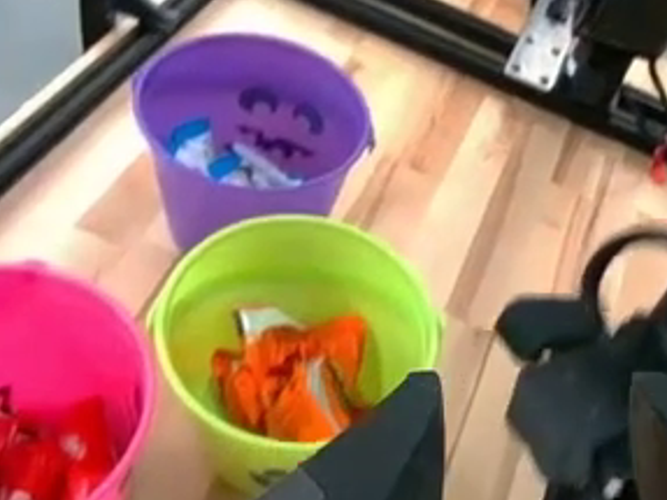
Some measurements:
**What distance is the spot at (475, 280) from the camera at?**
0.590 m

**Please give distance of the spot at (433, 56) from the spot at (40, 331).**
0.470 m

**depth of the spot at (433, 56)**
0.751 m

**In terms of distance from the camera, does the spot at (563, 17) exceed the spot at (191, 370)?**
yes

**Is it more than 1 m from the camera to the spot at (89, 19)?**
no

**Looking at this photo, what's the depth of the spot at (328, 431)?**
0.441 m

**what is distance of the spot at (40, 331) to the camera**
0.433 m

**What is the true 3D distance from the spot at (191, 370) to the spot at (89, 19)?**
0.386 m

